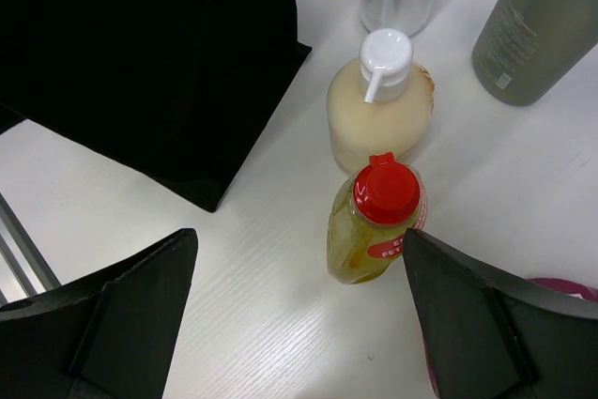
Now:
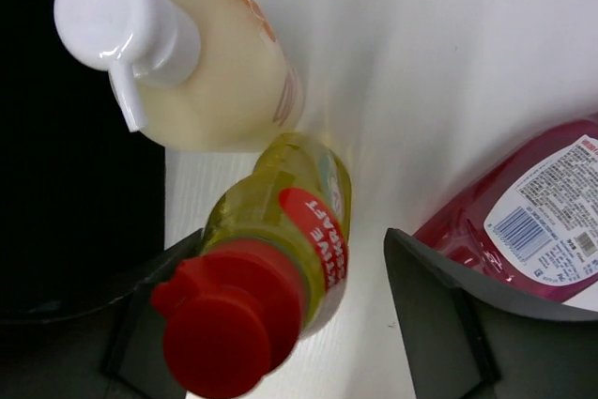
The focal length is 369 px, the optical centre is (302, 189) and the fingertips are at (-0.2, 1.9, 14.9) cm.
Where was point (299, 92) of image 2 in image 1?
[415, 154]
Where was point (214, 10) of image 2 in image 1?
[416, 81]
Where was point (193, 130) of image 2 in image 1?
[363, 129]
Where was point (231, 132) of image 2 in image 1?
[380, 145]
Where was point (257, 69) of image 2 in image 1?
[416, 121]
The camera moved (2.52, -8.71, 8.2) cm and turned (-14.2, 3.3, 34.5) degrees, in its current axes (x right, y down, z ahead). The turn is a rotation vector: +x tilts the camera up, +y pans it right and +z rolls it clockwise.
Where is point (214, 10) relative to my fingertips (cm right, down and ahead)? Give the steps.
In image 1: (416, 81)
Lens distortion: small
With the camera's turn undone = (416, 81) rotated by (14.2, -3.3, -34.5) degrees = (288, -69)
Parallax in y = -69 − 10 = -79 px
Pixels from centre = -69 − 189 = -258 px
Depth = (focal length × move down − pixels from centre × move ahead) ÷ parallax = (369 × (-8.71) − (-258) × 8.2) ÷ (-79) = (-3213.99 − (-2115.6)) ÷ (-79) = -1098.39 ÷ (-79) = 13.9 cm
Right of the camera = (x − centre x) × depth ÷ focal length = (214 − 302) × 13.9 ÷ 369 = -3.3 cm
Down from the camera = (y − centre y) × depth ÷ focal length = (10 − 189) × 13.9 ÷ 369 = -6.7 cm
Offset = (right, down, depth) − fingertips = (-3.3, -6.7, 13.9) − (-0.2, 1.9, 14.9) = (-3.1, -8.6, -1.0) cm
Would the fingertips close on that exact spot? no
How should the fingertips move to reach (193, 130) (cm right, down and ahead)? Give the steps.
In image 1: (363, 129)
Lens distortion: small
With the camera's turn undone = (363, 129) rotated by (14.2, -3.3, -34.5) degrees = (270, 15)
Parallax in y = 15 − 130 = -115 px
Pixels from centre = 15 − 189 = -174 px
Depth = (focal length × move down − pixels from centre × move ahead) ÷ parallax = (369 × (-8.71) − (-174) × 8.2) ÷ (-115) = (-3213.99 − (-1426.8)) ÷ (-115) = -1787.19 ÷ (-115) = 15.5 cm
Right of the camera = (x − centre x) × depth ÷ focal length = (193 − 302) × 15.5 ÷ 369 = -4.6 cm
Down from the camera = (y − centre y) × depth ÷ focal length = (130 − 189) × 15.5 ÷ 369 = -2.5 cm
Offset = (right, down, depth) − fingertips = (-4.6, -2.5, 15.5) − (-0.2, 1.9, 14.9) = (-4.4, -4.4, 0.6) cm
Would the fingertips close on that exact spot? no
